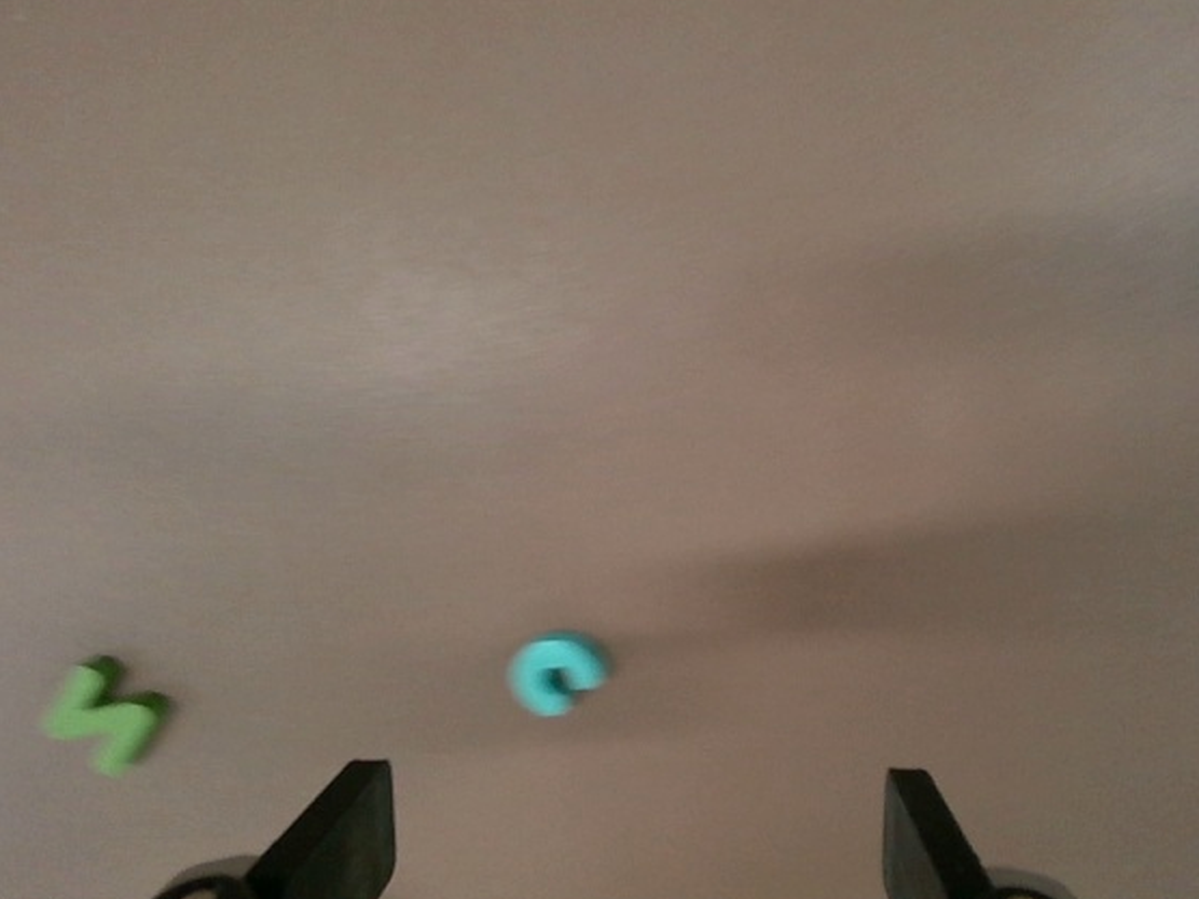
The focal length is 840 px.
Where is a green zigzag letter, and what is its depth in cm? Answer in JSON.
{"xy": [85, 710], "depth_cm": 27.8}
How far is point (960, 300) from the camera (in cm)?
22.9
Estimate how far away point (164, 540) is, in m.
0.267
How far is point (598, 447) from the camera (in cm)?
24.7
